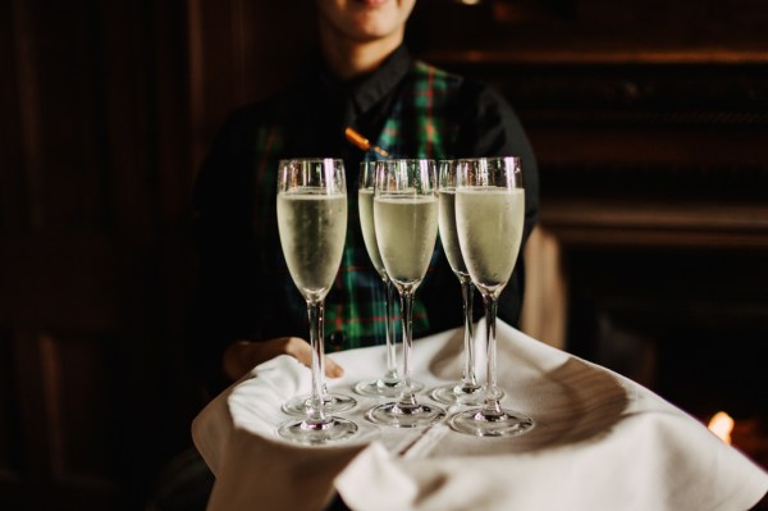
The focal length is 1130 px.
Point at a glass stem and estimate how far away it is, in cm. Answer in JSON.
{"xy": [316, 360], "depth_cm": 89.6}
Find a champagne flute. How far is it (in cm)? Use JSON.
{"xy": [314, 274], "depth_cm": 90.1}
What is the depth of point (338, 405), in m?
0.920
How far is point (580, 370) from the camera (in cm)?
93.2
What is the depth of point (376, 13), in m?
1.224
